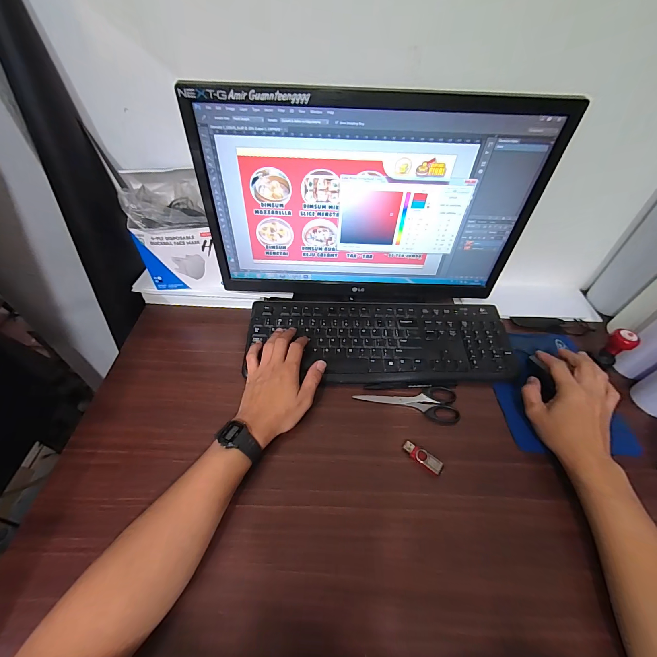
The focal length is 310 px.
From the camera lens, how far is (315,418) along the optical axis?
0.448m

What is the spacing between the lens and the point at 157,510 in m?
0.313

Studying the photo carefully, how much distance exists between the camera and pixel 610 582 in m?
0.329

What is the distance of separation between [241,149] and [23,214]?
40.4 centimetres

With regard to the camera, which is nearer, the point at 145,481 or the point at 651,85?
the point at 145,481

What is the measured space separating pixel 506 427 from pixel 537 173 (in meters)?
0.344

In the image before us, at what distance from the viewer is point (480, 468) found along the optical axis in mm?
420

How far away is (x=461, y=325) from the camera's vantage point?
0.539 metres

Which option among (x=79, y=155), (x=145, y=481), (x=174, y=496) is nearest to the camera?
(x=174, y=496)

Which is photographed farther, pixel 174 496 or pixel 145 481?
pixel 145 481

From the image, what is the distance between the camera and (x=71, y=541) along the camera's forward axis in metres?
0.343

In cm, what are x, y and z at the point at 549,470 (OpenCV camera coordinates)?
(29.1, 18.7, 41.0)

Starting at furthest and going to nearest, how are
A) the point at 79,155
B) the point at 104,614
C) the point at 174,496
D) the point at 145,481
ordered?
1. the point at 79,155
2. the point at 145,481
3. the point at 174,496
4. the point at 104,614

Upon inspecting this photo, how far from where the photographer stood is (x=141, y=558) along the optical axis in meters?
0.277

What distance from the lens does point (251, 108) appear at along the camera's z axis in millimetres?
332

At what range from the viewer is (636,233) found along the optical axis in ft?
1.781

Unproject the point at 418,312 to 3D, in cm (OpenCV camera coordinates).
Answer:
(16.0, -2.9, 55.1)

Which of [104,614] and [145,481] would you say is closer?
[104,614]

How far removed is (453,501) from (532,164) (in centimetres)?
42.9

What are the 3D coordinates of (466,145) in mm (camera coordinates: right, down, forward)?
(160, -213, 358)

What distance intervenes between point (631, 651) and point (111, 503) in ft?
1.822

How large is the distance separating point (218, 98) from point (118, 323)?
48.4cm

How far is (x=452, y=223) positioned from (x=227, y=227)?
315 mm
